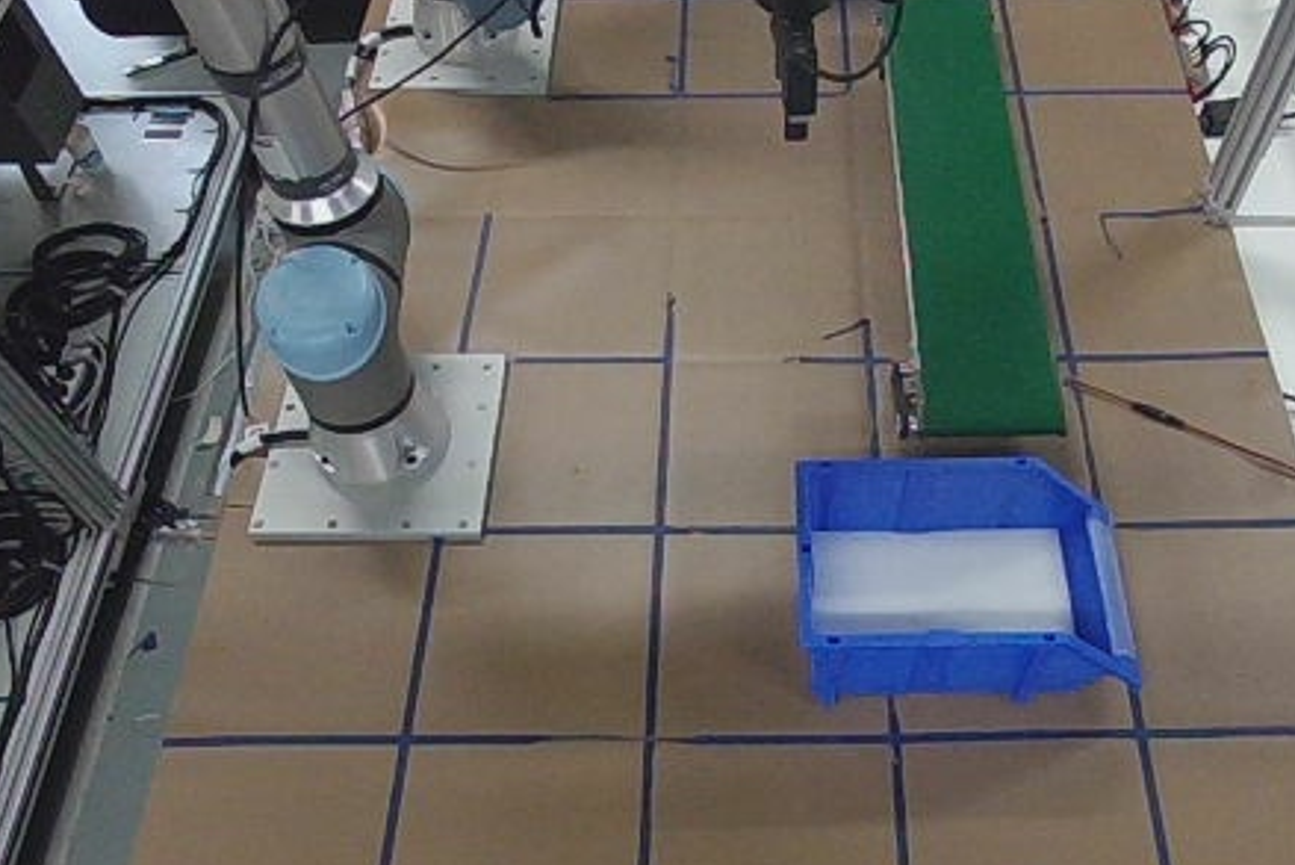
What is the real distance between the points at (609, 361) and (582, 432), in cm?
10.7
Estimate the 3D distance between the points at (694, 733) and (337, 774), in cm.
34.5
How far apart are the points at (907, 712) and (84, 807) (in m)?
1.55
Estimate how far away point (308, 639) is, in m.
1.12
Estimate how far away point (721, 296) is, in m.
1.34
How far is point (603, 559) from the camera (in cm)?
116.1
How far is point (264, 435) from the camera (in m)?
1.23
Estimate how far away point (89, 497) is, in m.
1.92
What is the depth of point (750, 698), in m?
1.08
